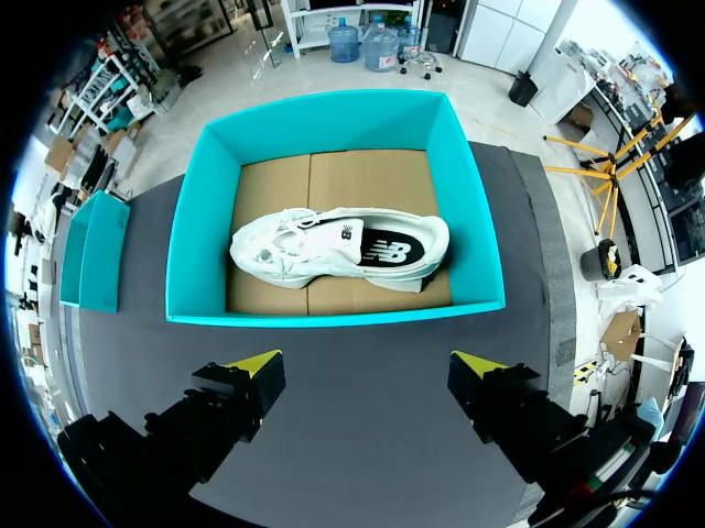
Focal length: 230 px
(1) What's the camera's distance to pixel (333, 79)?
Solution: 56.1 in
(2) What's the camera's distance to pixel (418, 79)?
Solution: 56.3 in
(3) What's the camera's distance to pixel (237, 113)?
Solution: 9.6 in
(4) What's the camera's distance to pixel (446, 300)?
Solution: 12.8 in
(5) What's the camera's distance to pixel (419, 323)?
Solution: 12.9 in
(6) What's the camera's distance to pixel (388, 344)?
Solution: 12.7 in
